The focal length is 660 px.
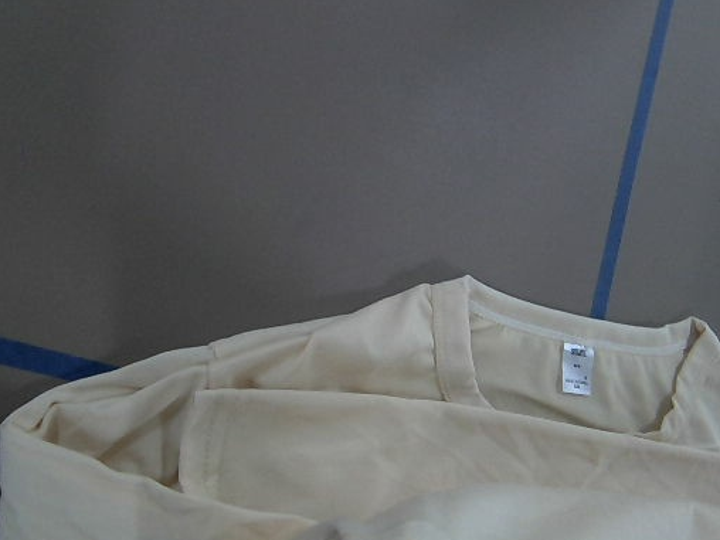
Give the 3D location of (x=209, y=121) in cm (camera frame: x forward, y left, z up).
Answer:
(28.8, 6.6, 6.5)

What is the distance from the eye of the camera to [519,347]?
0.34 m

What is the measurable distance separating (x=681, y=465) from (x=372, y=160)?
0.820 feet

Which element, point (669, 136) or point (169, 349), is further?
point (669, 136)

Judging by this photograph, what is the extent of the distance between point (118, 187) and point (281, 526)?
16.1 centimetres

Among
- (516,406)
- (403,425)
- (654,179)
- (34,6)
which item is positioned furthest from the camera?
(654,179)

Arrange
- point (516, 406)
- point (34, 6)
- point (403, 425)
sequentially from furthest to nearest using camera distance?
point (516, 406) > point (403, 425) > point (34, 6)

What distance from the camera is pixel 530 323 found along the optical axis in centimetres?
34.8

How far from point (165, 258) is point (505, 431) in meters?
0.19

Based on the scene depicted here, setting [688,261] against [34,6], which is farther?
[688,261]

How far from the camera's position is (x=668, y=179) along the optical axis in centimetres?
38.9

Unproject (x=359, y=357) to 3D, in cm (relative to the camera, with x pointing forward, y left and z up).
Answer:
(30.9, 0.0, -4.1)

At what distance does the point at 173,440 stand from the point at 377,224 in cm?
13.4

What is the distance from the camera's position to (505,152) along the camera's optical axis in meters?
0.35

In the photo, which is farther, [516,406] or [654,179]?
[654,179]

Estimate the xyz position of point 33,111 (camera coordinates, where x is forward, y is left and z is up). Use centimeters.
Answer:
(26.1, 13.1, 6.4)

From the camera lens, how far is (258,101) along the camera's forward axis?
0.30 meters

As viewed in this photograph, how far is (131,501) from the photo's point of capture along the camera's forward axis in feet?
0.88

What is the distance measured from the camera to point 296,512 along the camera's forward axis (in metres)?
0.30

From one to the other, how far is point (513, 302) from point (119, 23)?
0.23 meters

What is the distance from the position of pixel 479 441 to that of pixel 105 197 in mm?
211

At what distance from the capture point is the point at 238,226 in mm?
292

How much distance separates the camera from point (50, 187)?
0.26 metres
